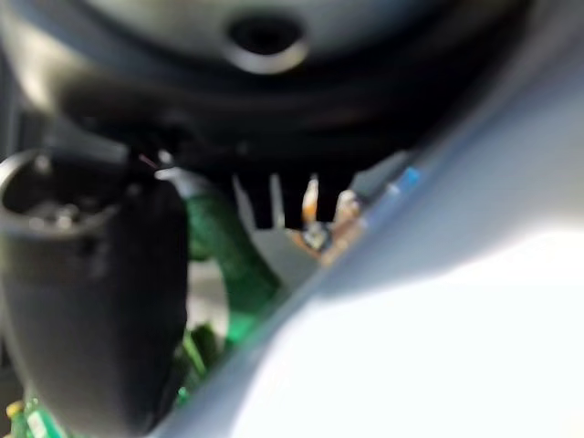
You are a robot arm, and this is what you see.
Q: Compare the depth of point (307, 154) and point (579, 334); which is closer to the camera?
A: Point (579, 334)
Q: Could you estimate how far point (234, 266) is from the camera?
A: About 0.077 m
Q: Give the depth of point (282, 119) relative to the camera.
A: About 0.056 m
Q: How long would a straight line from point (396, 315) to point (268, 152) be?
A: About 0.045 m
Q: Estimate depth: point (415, 153).
A: About 0.069 m
Q: What's the spatial distance between point (282, 119) and point (234, 266)?
A: About 0.042 m
Q: Where along the depth axis is point (396, 315), counting from the camera?
A: About 0.044 m
Q: Tell me the distance from the viewpoint to point (268, 152).
A: About 0.067 m
